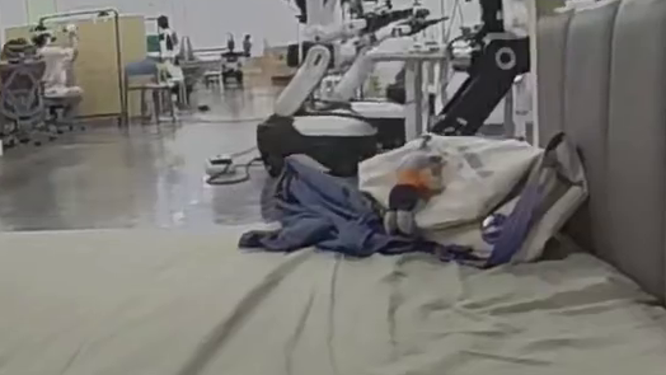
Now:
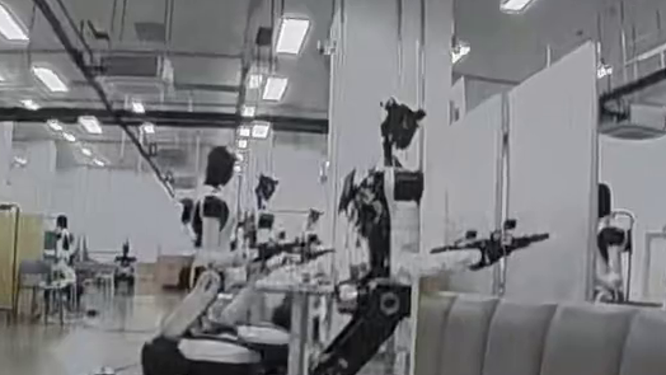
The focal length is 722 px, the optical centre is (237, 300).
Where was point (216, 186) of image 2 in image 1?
out of view
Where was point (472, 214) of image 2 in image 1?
out of view
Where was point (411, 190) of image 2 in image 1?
out of view
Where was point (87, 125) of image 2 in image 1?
out of view
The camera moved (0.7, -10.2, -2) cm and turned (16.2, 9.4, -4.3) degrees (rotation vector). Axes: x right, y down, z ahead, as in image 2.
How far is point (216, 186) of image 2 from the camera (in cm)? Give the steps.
Match in image 1: out of view, so can't triangulate
Estimated depth: about 448.7 cm
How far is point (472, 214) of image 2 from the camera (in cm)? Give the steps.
Match in image 1: out of view, so can't triangulate
Estimated depth: about 386.0 cm
